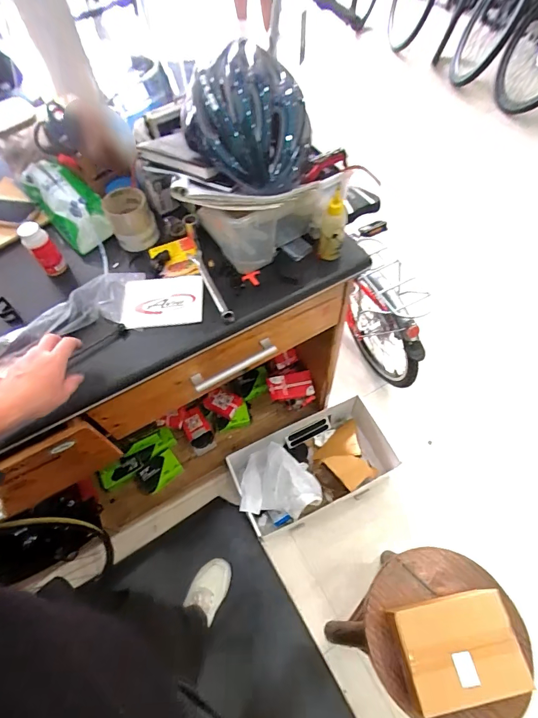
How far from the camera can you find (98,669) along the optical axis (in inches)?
10.11

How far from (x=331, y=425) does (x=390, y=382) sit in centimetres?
27.3

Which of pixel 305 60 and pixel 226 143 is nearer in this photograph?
pixel 226 143

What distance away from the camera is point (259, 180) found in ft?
2.005

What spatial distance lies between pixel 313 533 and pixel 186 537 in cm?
44.5

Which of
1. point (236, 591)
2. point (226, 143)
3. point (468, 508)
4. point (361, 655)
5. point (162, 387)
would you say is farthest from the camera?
point (468, 508)

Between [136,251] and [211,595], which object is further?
[211,595]

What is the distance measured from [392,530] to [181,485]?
72.0cm

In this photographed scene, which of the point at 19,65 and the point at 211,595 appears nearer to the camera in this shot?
the point at 211,595

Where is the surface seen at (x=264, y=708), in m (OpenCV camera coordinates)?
(-0.014, 0.994, 1.113)

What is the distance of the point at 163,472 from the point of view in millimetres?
1299

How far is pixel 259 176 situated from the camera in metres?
0.607

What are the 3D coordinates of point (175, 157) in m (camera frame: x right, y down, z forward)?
(-0.147, -0.316, 0.613)

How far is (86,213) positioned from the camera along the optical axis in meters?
0.739

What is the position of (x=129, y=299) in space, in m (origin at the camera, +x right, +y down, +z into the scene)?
(-0.254, -0.107, 0.710)

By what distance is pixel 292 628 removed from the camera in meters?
1.225

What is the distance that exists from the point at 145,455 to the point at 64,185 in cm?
89.4

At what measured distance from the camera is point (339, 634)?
3.485 feet

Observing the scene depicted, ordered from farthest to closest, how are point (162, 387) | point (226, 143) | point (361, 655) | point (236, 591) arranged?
point (236, 591)
point (361, 655)
point (162, 387)
point (226, 143)

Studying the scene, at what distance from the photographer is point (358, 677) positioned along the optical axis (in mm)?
1139

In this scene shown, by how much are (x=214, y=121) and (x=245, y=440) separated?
3.413 ft

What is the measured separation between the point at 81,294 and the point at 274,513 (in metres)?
0.961

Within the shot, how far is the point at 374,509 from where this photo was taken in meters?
1.341
